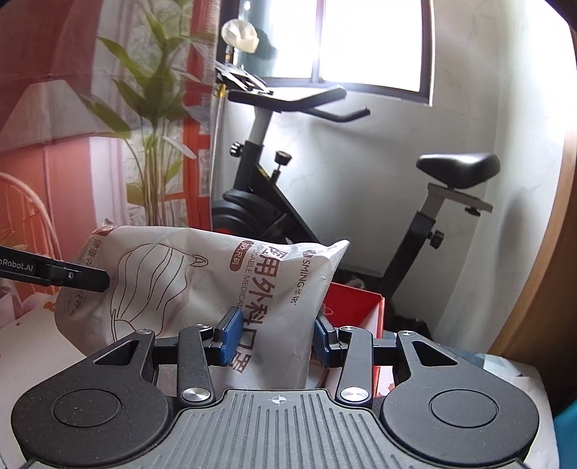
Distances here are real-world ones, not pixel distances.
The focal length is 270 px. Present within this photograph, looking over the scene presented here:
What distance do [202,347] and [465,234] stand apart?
41.84 inches

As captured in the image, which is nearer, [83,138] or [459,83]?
[83,138]

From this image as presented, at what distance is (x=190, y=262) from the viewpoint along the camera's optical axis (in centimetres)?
18.7

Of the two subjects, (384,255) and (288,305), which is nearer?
(288,305)

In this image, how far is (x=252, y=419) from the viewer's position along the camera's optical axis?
5.4 cm

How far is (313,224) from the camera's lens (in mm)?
1134

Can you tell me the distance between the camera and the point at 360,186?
98.4 cm

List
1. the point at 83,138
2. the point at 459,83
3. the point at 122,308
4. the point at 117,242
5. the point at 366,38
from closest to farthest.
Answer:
the point at 122,308
the point at 117,242
the point at 83,138
the point at 459,83
the point at 366,38

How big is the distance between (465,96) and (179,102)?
93.9 centimetres

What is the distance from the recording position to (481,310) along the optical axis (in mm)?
582

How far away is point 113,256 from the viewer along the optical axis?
0.643 feet

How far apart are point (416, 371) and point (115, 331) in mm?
193

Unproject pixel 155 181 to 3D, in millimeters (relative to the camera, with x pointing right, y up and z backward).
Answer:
(-311, 180, -618)

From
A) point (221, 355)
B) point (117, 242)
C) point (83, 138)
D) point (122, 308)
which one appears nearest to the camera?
point (221, 355)

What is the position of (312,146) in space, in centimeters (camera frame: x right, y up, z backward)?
(13.9, 42.2, -101.6)

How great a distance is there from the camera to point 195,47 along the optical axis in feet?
1.794

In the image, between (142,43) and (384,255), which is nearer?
(142,43)

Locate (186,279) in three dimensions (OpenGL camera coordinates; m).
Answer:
(-0.064, -0.019, -0.181)

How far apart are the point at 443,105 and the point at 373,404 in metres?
1.033

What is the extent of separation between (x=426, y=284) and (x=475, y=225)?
0.319 m

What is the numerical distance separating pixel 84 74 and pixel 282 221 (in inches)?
27.73

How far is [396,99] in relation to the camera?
0.794m

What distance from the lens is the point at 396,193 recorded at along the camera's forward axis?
0.926 meters
